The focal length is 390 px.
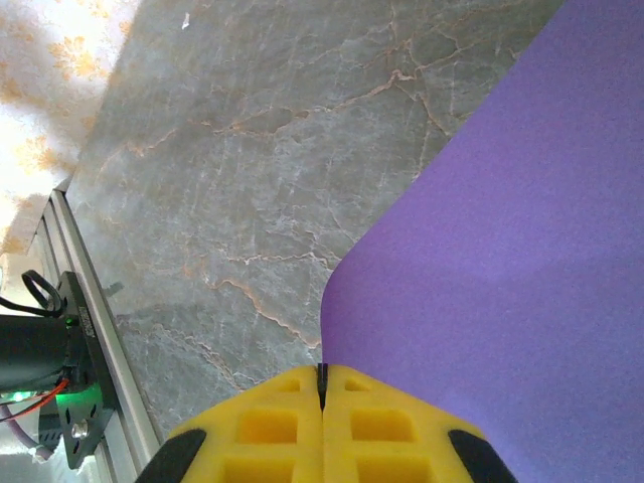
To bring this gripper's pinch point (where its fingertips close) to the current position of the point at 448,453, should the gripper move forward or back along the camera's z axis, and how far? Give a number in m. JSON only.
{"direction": "back", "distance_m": 0.035}

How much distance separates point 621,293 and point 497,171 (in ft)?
0.172

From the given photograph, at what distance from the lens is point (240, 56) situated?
0.279 meters

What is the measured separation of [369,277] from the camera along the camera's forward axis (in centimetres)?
16.3

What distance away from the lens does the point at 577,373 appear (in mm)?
109

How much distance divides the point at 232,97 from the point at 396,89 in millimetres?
141

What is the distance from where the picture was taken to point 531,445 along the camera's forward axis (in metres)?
0.114

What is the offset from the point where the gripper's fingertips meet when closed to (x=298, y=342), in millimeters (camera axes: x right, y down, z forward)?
(-13, 13, 88)

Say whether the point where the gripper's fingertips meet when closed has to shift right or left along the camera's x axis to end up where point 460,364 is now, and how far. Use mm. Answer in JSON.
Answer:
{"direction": "right", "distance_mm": 44}

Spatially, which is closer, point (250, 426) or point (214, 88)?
point (250, 426)

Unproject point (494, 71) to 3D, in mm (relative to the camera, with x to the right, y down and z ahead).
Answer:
(63, -62, 146)

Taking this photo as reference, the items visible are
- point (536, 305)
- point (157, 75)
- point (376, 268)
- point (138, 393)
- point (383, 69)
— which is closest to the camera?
point (536, 305)

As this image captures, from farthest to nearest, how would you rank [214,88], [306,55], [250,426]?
[214,88], [306,55], [250,426]

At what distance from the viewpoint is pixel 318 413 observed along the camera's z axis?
0.227 ft

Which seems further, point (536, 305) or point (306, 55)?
point (306, 55)

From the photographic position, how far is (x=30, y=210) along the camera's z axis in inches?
21.96

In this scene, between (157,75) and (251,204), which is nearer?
(251,204)

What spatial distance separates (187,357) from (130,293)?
10.8cm

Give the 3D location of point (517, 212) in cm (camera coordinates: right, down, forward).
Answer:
(6.3, -0.8, 12.8)

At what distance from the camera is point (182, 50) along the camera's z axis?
35.6 cm

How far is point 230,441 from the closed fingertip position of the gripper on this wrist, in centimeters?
3.6

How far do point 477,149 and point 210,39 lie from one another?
0.266 m

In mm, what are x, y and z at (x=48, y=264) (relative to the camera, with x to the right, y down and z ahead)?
(-353, 33, 497)

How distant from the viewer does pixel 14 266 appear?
19.64 inches

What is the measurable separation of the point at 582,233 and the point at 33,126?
2.059 ft

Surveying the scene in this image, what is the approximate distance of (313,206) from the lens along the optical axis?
0.195 m
